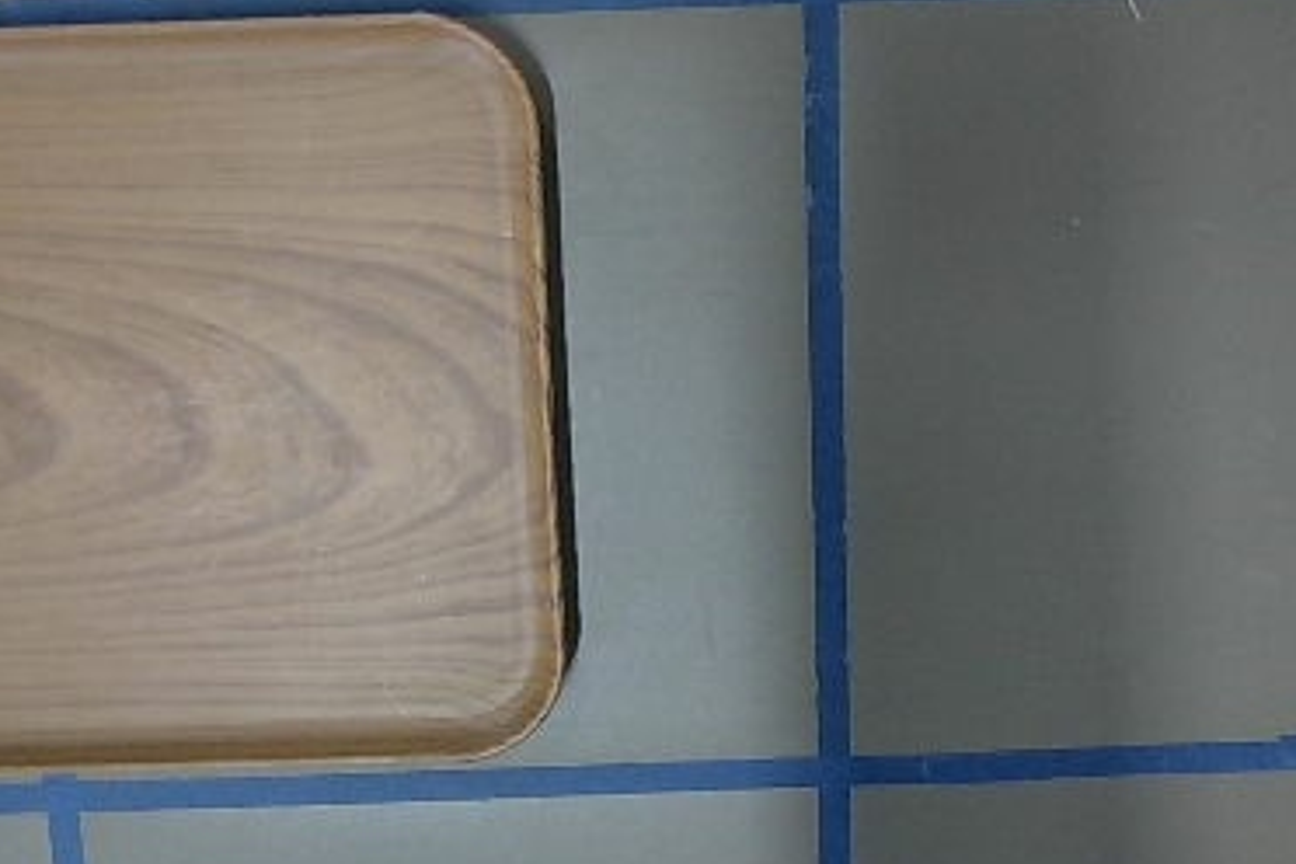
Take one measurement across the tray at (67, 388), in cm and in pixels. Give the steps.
Real size ~ 22.4 cm
Edge pixels: (53, 30), (72, 765)
Size in pixels = sqrt((72 - 53)**2 + (765 - 30)**2) = 735 px
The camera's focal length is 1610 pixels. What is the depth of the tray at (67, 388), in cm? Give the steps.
Distance = focal length * real size / size in pixels = 1610 * 22.4 / 735 = 49.1 cm
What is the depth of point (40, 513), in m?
0.484
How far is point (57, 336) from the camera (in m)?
0.474
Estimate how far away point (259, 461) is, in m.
0.481
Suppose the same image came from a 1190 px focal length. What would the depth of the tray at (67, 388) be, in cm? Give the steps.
Distance = focal length * real size / size in pixels = 1190 * 22.4 / 735 = 36.3 cm
